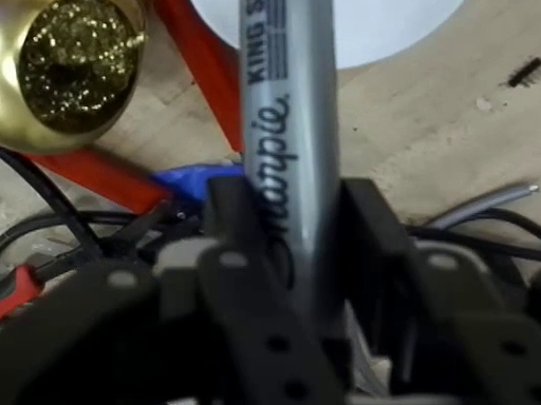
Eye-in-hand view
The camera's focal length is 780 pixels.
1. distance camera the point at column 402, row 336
~136mm
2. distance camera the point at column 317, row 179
~162mm
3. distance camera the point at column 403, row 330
~136mm
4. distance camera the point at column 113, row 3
~242mm
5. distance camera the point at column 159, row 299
~121mm
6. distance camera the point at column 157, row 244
~375mm
